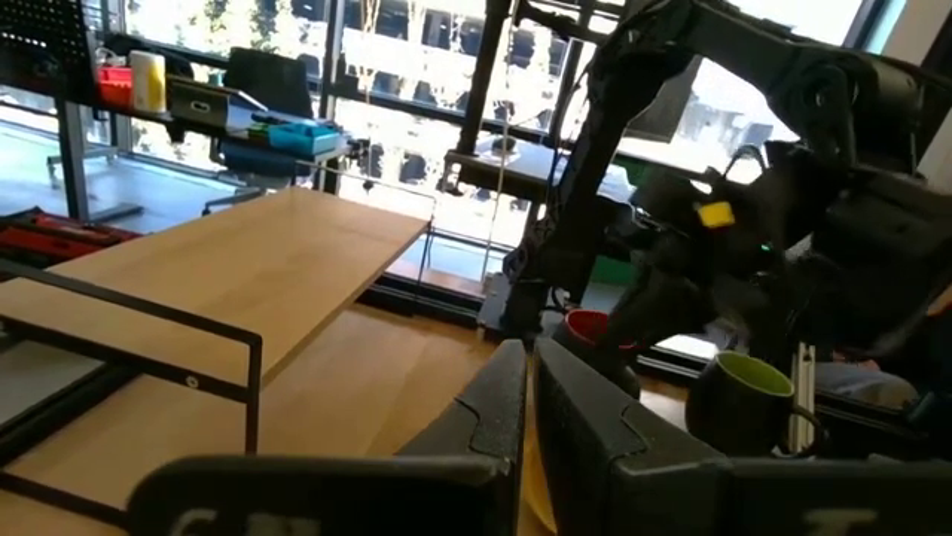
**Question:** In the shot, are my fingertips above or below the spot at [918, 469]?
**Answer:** The fingertips appear above the spot at [918, 469] in the shot.

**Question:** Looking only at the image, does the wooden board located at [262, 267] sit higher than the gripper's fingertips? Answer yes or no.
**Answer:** Yes.

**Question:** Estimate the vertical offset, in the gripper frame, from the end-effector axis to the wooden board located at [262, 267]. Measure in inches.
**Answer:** You'd move 3.3 inches down.

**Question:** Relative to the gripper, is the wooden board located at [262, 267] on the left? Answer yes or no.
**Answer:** yes

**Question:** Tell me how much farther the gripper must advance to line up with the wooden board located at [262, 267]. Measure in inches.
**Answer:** Something like 11.9 inches.

